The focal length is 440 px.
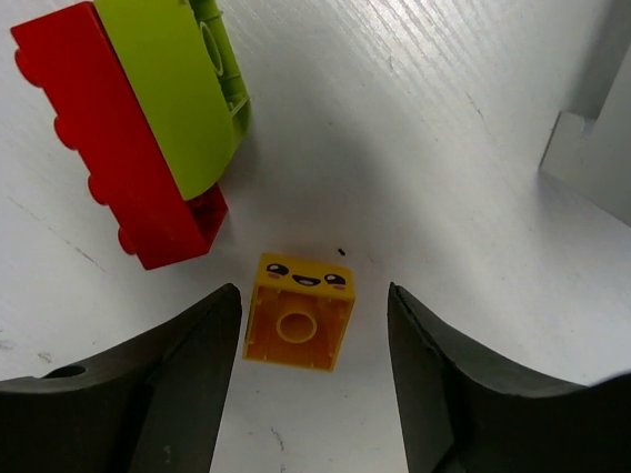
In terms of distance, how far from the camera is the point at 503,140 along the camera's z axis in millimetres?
137

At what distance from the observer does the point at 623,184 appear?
0.342 ft

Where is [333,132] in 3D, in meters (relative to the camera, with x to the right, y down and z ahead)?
(0.006, -0.032, 0.136)

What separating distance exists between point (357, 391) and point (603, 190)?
0.400 ft

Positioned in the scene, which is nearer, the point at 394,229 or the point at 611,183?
the point at 611,183

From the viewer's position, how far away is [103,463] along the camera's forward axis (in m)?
0.064

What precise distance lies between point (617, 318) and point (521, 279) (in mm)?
48

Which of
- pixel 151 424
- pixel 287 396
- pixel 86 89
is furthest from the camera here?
pixel 287 396

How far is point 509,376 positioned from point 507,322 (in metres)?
0.107

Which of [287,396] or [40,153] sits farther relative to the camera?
[287,396]

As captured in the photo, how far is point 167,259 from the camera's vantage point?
0.394 feet

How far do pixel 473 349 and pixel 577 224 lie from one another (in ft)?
0.296

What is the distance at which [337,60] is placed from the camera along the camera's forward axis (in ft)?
0.416

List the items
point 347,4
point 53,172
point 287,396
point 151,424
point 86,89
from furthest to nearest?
point 287,396 > point 53,172 > point 347,4 > point 86,89 > point 151,424

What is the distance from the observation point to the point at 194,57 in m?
0.097

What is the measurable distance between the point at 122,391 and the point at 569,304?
0.162 m

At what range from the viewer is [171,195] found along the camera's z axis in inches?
4.37

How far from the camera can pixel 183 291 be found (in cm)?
16.1

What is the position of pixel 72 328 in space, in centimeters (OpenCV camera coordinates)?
(-9.3, 3.5, 16.8)

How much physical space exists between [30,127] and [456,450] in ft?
0.475

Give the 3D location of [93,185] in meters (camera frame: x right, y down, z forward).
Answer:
(-0.056, -0.013, 0.112)

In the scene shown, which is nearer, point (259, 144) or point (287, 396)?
point (259, 144)

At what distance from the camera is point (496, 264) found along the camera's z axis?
0.157 metres
